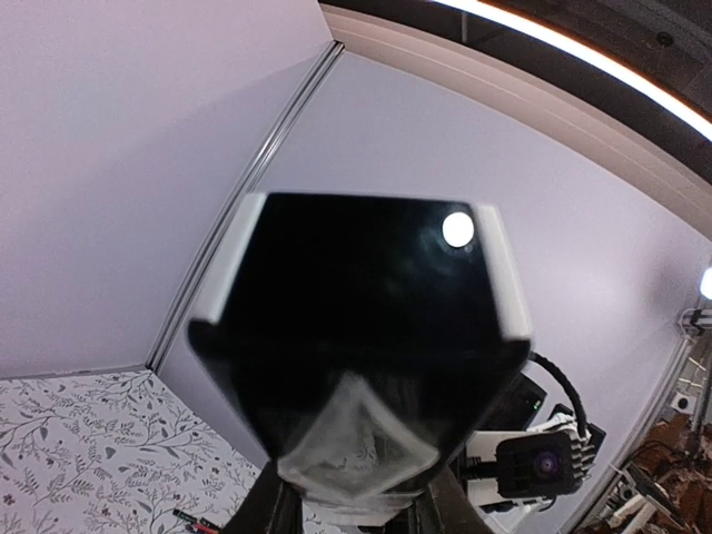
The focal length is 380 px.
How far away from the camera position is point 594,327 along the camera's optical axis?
64.6 cm

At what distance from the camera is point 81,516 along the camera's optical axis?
13.25 inches

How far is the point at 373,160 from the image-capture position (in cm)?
80.3

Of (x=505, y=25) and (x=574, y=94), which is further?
(x=574, y=94)

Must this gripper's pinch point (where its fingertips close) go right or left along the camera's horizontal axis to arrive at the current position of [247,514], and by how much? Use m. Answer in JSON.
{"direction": "left", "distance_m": 0.020}

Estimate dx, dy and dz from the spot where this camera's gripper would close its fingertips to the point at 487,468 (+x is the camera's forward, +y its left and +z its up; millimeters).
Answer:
(109, -84, -77)

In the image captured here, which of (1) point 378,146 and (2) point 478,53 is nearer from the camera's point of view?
(1) point 378,146

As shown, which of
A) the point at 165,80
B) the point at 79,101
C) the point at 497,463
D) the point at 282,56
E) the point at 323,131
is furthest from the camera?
the point at 323,131

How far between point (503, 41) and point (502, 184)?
84.72 inches

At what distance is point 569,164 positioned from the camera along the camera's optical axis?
0.704 metres

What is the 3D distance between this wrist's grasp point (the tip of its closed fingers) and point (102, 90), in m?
0.581

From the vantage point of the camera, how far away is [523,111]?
84.44 inches

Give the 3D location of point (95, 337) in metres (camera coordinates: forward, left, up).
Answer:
(0.643, 0.526, -0.154)

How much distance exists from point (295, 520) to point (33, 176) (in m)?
0.576

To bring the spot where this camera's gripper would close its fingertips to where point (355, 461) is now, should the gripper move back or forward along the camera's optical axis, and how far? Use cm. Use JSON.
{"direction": "back", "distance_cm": 3.6}

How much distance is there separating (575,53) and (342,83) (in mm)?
1774

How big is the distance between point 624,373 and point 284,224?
2.715 feet

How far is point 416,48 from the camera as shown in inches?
92.93

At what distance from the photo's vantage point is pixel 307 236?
5.3cm

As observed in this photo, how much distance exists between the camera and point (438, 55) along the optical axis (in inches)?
90.88

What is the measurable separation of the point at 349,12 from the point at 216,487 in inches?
118.00

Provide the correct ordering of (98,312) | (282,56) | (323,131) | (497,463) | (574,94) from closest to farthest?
1. (497,463)
2. (98,312)
3. (282,56)
4. (323,131)
5. (574,94)

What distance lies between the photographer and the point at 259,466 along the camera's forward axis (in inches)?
29.43

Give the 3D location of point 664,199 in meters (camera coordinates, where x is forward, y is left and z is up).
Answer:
(1.860, -2.018, 0.404)

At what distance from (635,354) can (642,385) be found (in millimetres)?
70

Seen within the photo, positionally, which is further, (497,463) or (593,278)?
(593,278)

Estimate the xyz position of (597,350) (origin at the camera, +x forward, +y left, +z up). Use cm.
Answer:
(63.7, -49.1, -17.8)
